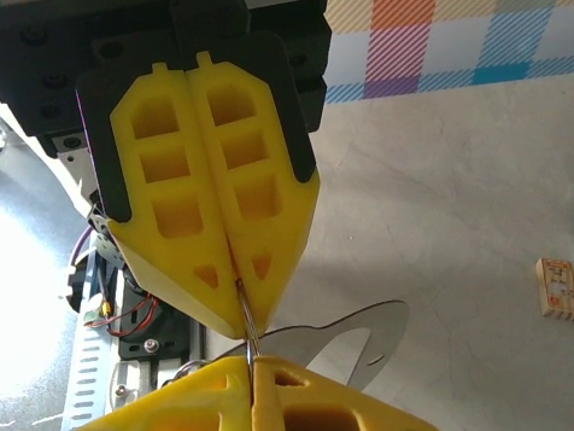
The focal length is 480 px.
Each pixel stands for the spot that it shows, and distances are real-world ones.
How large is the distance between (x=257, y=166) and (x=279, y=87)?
0.021m

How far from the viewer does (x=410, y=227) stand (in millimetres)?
552

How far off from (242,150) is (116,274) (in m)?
0.453

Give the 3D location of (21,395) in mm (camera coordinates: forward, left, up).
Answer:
(436, 256, -174)

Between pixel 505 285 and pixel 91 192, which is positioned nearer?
pixel 91 192

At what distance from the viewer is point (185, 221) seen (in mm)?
109

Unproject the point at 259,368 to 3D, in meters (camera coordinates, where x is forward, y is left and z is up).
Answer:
(0.085, 0.005, -0.027)

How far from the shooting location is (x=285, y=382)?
83mm

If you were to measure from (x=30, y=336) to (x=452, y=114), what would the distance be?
59.7 centimetres

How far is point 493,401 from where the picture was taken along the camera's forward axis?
0.431 metres

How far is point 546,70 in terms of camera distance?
31.06 inches

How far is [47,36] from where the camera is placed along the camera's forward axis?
0.117 meters

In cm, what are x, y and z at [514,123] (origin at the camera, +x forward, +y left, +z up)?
(65.5, -30.1, 12.3)

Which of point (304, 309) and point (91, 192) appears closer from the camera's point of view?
point (91, 192)

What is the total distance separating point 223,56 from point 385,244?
17.50 inches

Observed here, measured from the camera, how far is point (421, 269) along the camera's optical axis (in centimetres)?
51.6

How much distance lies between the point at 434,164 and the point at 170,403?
58.3 centimetres

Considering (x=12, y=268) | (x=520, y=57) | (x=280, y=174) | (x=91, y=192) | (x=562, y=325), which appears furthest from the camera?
(x=520, y=57)

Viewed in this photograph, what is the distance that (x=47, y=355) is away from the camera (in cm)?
46.2

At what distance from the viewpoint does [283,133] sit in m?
0.114

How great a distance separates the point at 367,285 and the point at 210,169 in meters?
0.417

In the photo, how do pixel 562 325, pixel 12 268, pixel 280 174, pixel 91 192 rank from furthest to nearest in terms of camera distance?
pixel 12 268 > pixel 562 325 > pixel 91 192 > pixel 280 174

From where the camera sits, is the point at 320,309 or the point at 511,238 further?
the point at 511,238
